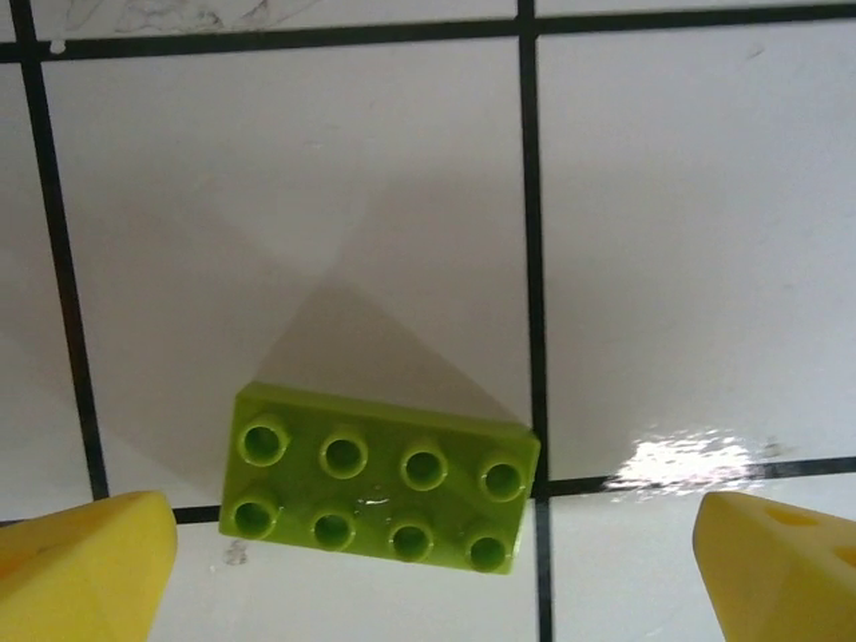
**how long the lime-green brick is (millimetres)? Number only.**
61

**gripper aperture needed for the lime-green brick (millimetres)? Number only.**
31

**Where along the depth axis is the lime-green brick, counting from the camera (millimetres)? Number only.**
108

